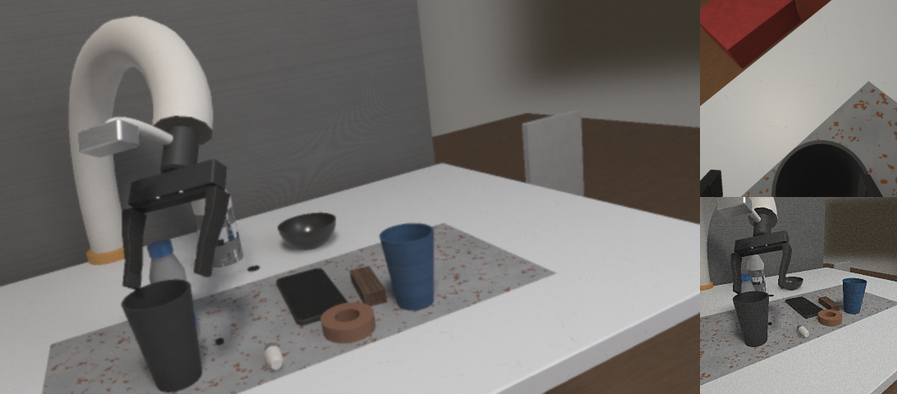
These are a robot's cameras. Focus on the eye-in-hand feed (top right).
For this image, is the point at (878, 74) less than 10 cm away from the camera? Nope
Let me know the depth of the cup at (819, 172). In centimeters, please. 23.6
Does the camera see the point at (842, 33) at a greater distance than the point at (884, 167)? Yep
